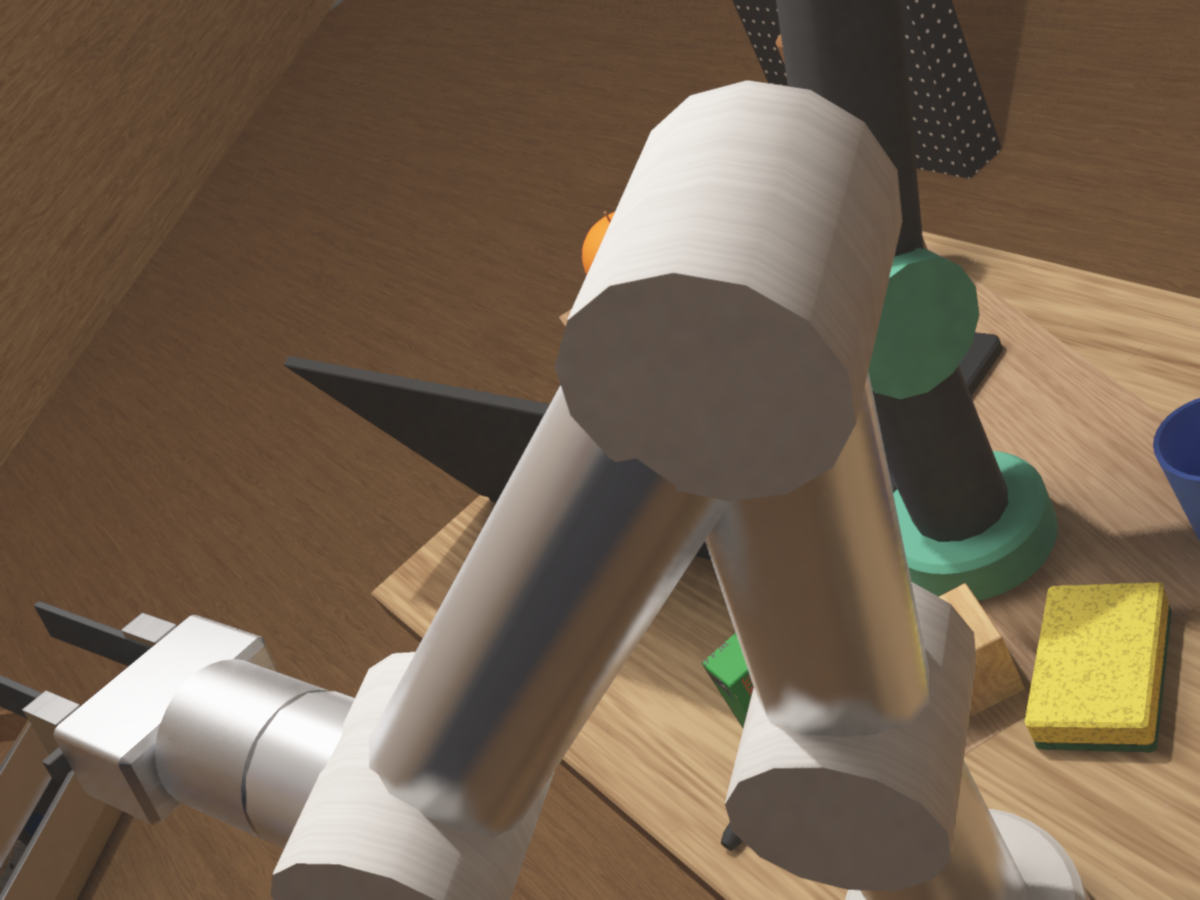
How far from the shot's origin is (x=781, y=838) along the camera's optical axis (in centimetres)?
60.6

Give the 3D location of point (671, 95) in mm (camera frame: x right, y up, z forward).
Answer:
(177, 878, 3626)

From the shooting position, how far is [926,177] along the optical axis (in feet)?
9.345

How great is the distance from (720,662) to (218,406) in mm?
2848

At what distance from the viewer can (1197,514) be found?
0.797 meters

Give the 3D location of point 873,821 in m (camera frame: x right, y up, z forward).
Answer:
(0.108, -0.147, 0.577)

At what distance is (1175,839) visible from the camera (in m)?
0.721

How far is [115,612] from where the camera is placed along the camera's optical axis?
119.04 inches

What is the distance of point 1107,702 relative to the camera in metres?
0.765

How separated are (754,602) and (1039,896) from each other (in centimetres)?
27.5

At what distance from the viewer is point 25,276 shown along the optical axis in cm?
398.9

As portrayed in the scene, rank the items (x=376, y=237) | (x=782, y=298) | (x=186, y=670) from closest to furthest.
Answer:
(x=782, y=298) < (x=186, y=670) < (x=376, y=237)

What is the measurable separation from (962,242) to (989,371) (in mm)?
167

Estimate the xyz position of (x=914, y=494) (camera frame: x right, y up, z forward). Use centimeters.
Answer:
(18.6, -2.6, 86.5)

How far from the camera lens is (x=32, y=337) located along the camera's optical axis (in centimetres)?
397.4

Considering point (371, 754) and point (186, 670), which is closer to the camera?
point (371, 754)

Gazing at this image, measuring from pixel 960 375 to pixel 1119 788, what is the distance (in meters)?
0.239

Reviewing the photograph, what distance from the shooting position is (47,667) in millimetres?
2986

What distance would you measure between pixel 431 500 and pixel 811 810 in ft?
7.403

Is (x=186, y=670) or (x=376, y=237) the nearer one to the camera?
(x=186, y=670)

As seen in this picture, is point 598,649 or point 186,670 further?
point 186,670

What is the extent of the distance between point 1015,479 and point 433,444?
0.416 metres

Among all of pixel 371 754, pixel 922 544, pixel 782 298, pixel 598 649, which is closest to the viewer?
pixel 782 298
